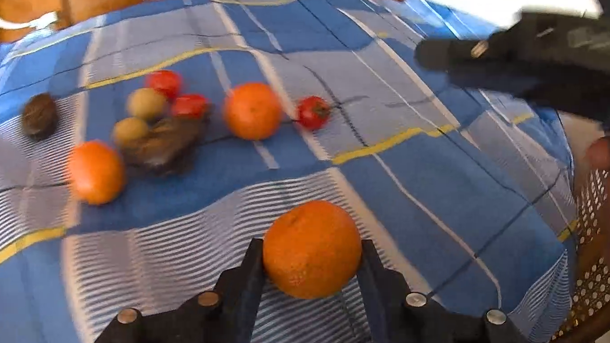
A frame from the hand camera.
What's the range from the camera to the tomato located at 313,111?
7.5 in
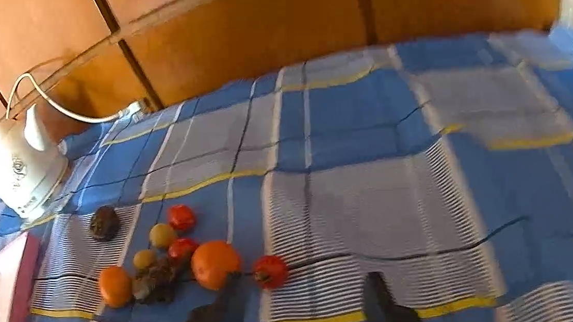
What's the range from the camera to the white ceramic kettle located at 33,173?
15.1 in
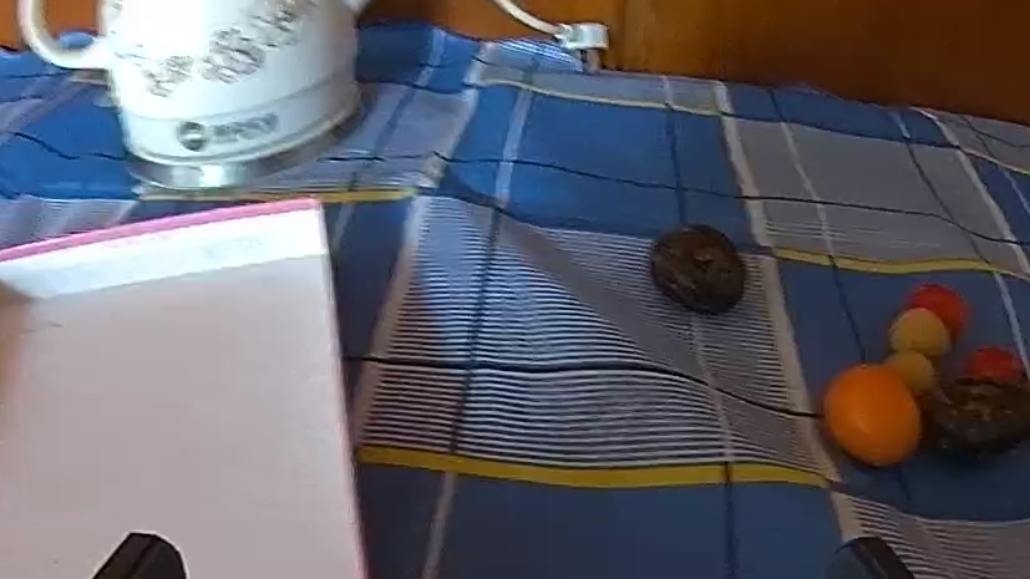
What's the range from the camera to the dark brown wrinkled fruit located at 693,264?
12.5 in
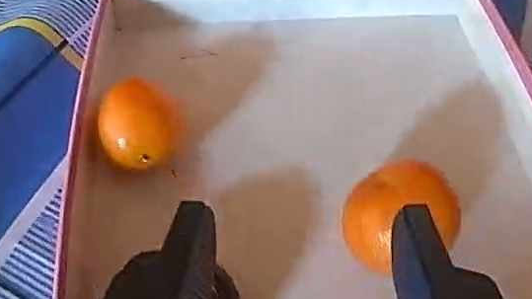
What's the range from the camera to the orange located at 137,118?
8.6 in
